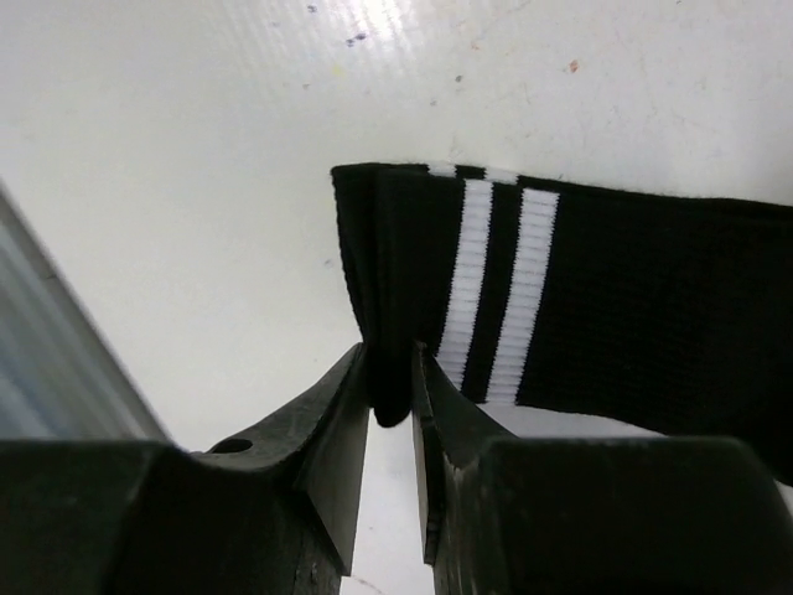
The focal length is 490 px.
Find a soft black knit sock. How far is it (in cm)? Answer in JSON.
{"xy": [635, 309], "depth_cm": 14.1}
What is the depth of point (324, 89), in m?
0.153
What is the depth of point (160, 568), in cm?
3.9
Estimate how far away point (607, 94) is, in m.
0.131
